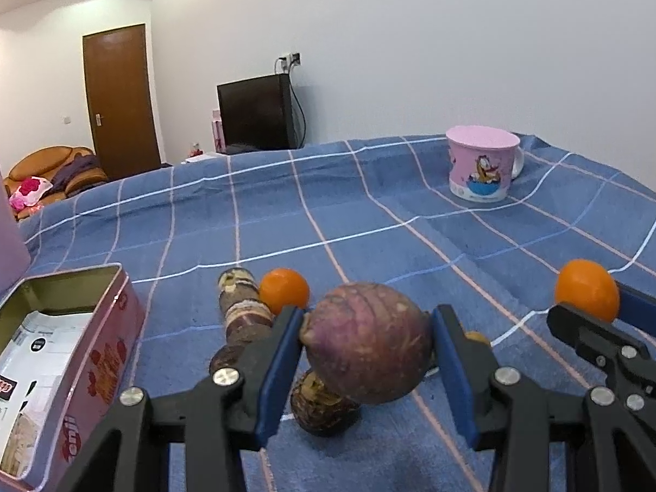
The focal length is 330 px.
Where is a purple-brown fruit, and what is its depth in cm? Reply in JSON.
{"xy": [369, 341], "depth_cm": 10.1}
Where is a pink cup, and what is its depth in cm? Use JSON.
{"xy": [486, 155], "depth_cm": 38.6}
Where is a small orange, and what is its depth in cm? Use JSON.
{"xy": [586, 284], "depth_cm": 12.9}
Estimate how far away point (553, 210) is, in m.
0.369
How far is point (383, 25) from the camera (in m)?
1.169
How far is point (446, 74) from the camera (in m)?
1.087
